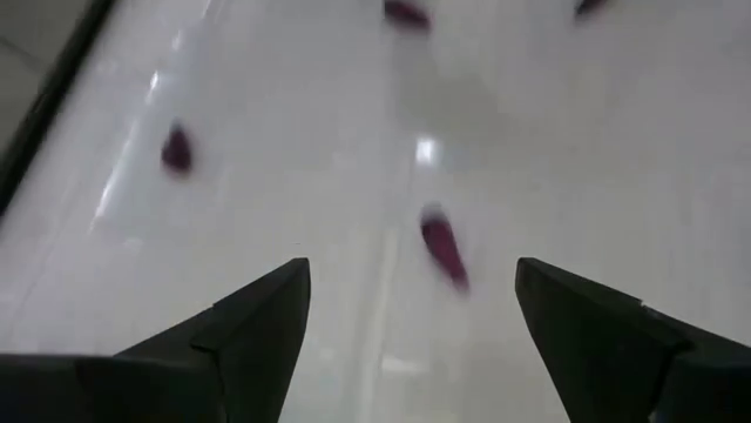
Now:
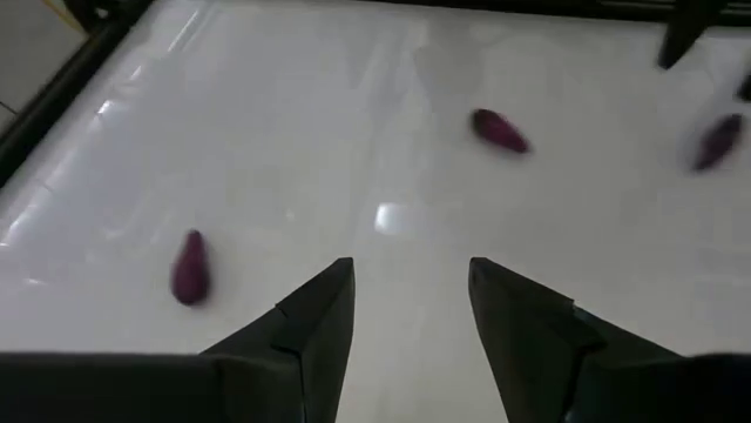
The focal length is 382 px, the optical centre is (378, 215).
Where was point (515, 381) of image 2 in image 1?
on the gripper
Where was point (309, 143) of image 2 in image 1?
[258, 51]
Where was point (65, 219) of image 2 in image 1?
[96, 131]
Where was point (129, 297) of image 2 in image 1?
[140, 176]
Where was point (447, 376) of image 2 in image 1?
[347, 199]
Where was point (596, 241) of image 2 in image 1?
[475, 91]
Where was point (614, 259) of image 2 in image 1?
[487, 103]
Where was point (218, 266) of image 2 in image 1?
[196, 148]
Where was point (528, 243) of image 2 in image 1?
[419, 101]
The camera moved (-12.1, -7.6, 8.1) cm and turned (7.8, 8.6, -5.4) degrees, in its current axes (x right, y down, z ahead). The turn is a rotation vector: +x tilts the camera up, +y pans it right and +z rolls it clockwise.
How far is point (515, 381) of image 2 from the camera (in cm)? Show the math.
Match in image 1: it moves with the camera, so can't triangulate
Estimated depth: about 8.1 cm
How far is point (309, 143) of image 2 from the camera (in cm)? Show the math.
Match in image 1: (258, 51)
Lens distortion: small
Corrected for the turn = (258, 51) rotated by (-7.8, -8.6, 5.4) degrees = (214, 89)
Disparity in x = 214 - 309 = -95 px
Pixels from centre = 214 - 378 = -164 px
Depth = (focal length * move right - pixels from centre * move ahead) / disparity = (382 * (-12.1) - (-164) * 8.1) / (-95) = (-4622.2 - (-1328.4)) / (-95) = -3293.8 / (-95) = 34.7 cm
